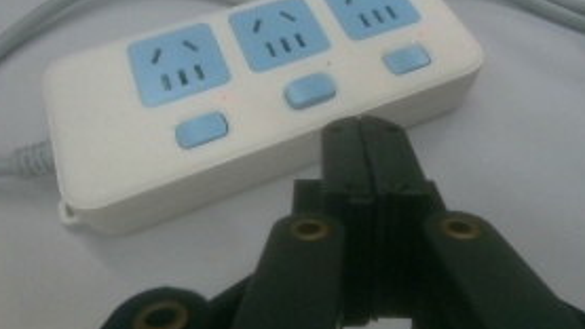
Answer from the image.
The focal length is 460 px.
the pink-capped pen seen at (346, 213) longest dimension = can't see any pink-capped pen
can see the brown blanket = no
